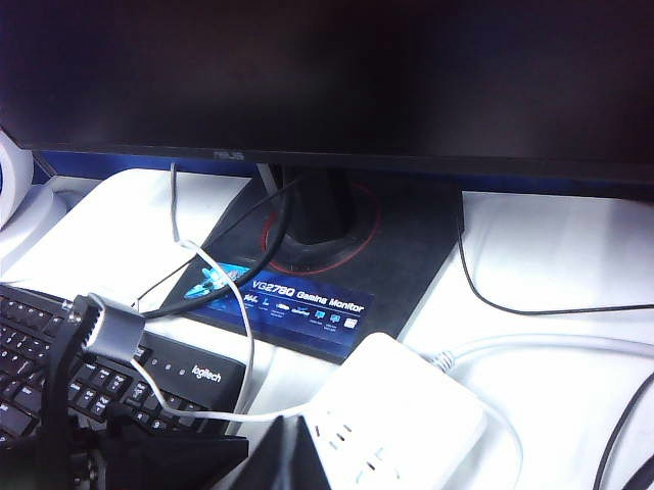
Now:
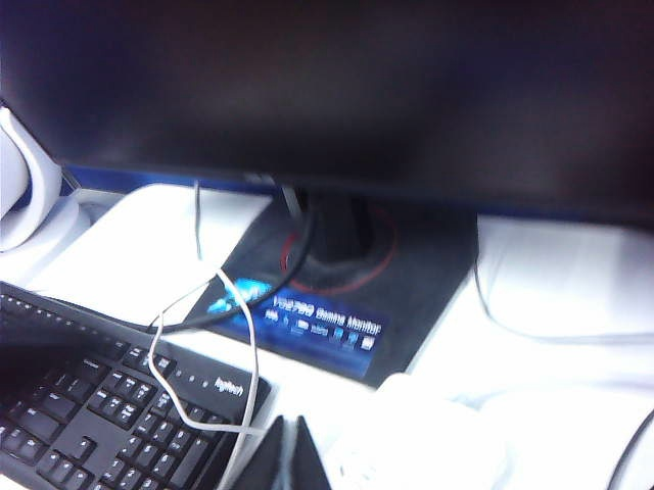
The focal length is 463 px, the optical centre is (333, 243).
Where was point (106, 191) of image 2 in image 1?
[83, 177]
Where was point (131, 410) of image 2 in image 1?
[105, 402]
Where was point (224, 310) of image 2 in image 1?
[202, 295]
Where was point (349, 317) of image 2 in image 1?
[331, 299]
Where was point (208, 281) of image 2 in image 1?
[186, 263]
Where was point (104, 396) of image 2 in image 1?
[78, 388]
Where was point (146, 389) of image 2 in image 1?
[121, 379]
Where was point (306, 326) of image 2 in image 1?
[286, 309]
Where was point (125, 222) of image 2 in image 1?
[100, 208]
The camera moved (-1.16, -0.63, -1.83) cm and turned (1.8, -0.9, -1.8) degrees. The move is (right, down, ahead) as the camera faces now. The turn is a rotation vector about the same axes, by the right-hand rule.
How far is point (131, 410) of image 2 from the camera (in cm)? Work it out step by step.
Match in image 1: (105, 402)
Lens distortion: small
Without the rotation = (105, 402) rotated by (-1.8, 0.9, 1.8) degrees = (106, 410)
Shift in x = 106 − 131 = -25 px
Pixels from centre = 106 − 333 = -227 px
Depth = (focal length × move right − pixels from centre × move ahead) ÷ shift = (463 × (-1.16) − (-227) × (-1.83)) ÷ (-25) = (-537.08 − 415.41) ÷ (-25) = -952.49 ÷ (-25) = 38.1 cm
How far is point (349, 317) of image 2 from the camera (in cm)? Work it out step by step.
Match in image 1: (331, 299)
Lens distortion: small
Without the rotation = (331, 299) rotated by (-1.8, 0.9, 1.8) degrees = (336, 314)
Shift in x = 336 − 349 = -13 px
Pixels from centre = 336 − 333 = 3 px
Depth = (focal length × move right − pixels from centre × move ahead) ÷ shift = (463 × (-1.16) − 3 × (-1.83)) ÷ (-13) = (-537.08 − (-5.49)) ÷ (-13) = -531.59 ÷ (-13) = 40.9 cm
